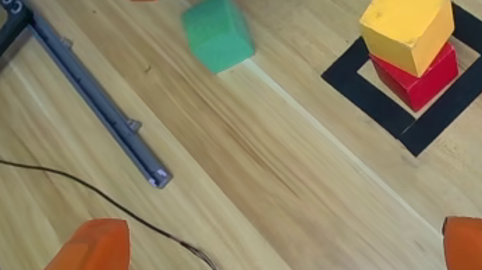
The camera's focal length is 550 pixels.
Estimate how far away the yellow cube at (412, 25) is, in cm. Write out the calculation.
Actual size ≈ 5.4 cm
Edges: (370, 4), (446, 42)
Size in the image = sqrt((446 - 370)^2 + (42 - 4)^2) = 85 px
Depth = focal length * actual size / size in the image = 550 * 5.4 / 85 = 34.9 cm
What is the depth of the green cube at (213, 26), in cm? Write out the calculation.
Actual size ≈ 5.3 cm
Edges: (202, 3), (232, 64)
Size in the image = sqrt((232 - 202)^2 + (64 - 3)^2) = 68 px
Depth = focal length * actual size / size in the image = 550 * 5.3 / 68 = 42.9 cm
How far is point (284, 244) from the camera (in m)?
0.408
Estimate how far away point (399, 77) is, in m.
0.362
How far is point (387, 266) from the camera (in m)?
0.375
